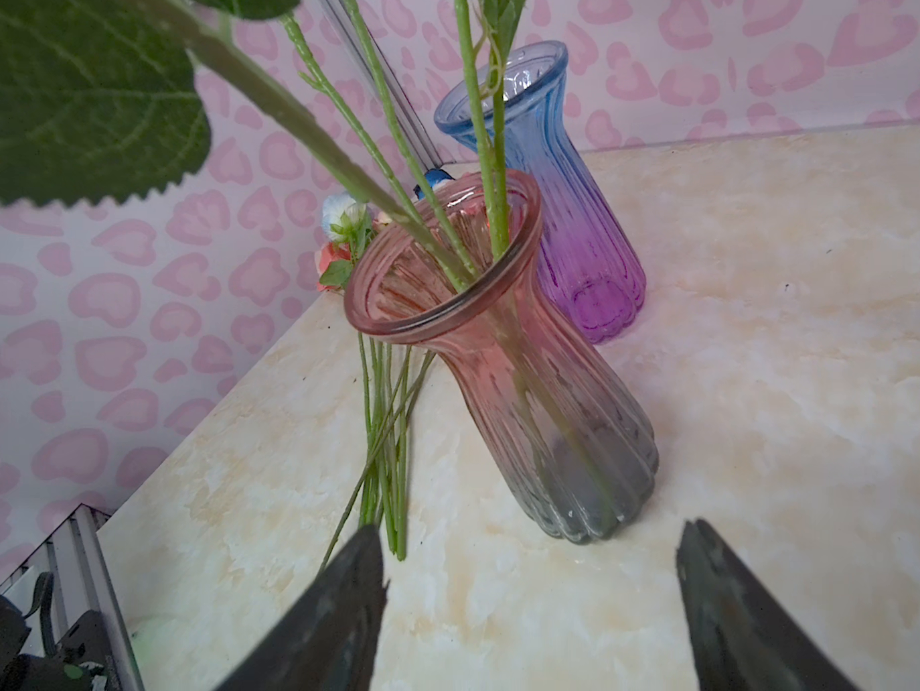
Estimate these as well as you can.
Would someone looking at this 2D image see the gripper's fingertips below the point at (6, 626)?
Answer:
no
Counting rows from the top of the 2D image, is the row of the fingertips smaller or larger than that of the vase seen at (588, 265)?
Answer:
larger
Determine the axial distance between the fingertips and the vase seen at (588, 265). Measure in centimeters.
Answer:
approximately 28.5 cm
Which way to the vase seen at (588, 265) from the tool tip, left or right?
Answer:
right
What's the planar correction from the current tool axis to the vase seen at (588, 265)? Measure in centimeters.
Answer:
4.8 cm right, 6.3 cm down
